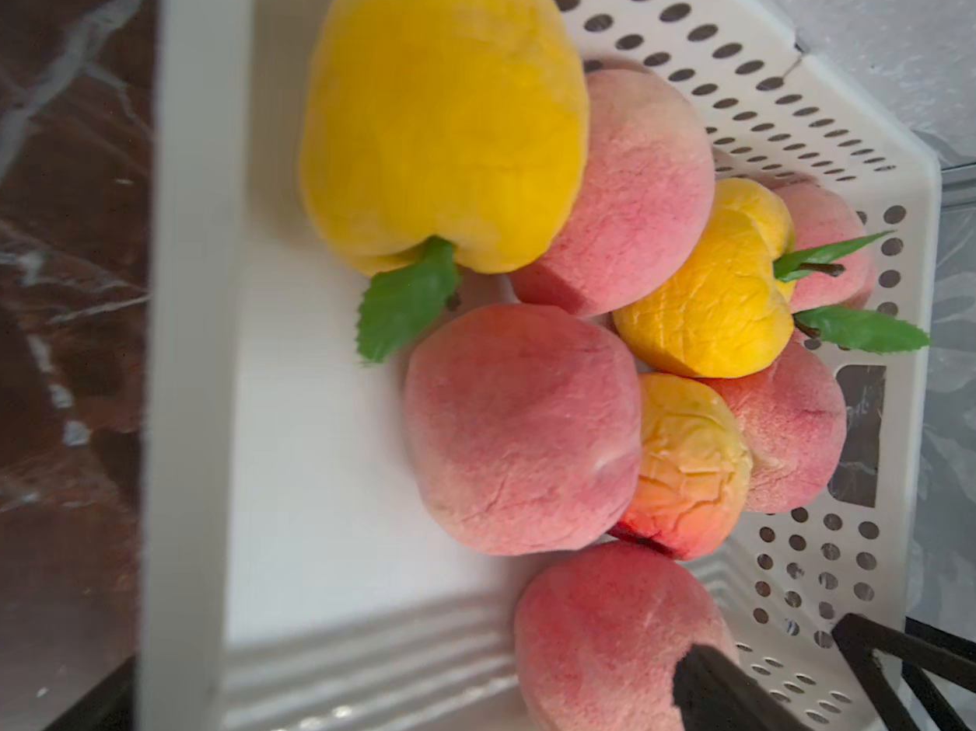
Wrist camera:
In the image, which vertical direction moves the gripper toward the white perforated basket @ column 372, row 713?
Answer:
down
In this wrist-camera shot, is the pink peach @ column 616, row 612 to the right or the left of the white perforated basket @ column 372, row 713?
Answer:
right
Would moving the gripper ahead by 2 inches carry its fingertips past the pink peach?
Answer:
no
